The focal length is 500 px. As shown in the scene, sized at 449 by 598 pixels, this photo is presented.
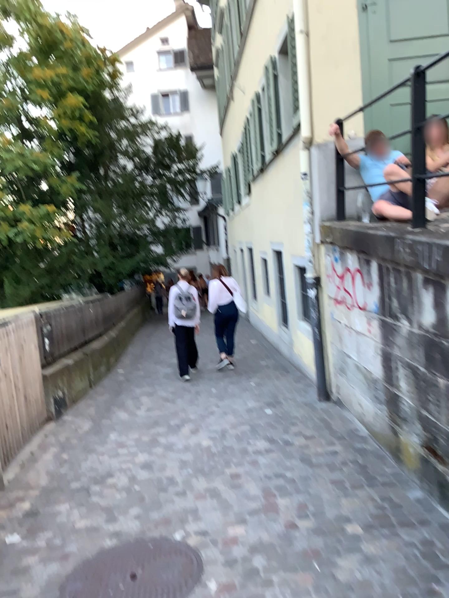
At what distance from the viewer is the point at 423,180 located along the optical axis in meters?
3.04

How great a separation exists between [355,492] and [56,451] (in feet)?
9.26

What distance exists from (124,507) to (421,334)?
7.33 feet

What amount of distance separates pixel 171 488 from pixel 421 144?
2.86m

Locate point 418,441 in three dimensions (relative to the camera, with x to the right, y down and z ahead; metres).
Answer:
(1.20, 0.92, 3.06)

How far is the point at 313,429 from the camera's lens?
14.6 feet

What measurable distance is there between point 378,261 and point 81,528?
2.63 meters

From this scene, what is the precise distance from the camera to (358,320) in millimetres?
4129

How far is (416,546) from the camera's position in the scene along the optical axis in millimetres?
2545

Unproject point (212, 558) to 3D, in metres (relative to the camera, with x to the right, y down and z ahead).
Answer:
(-0.06, 1.41, 2.64)

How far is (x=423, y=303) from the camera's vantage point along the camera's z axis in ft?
9.34

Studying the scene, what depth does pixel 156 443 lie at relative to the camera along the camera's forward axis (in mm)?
4562

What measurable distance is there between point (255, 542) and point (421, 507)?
3.28 feet

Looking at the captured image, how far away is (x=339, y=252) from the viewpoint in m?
4.51

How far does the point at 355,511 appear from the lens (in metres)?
2.94

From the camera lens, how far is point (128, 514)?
325 cm

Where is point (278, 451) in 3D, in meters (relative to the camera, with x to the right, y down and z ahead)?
(0.45, 1.29, 4.05)
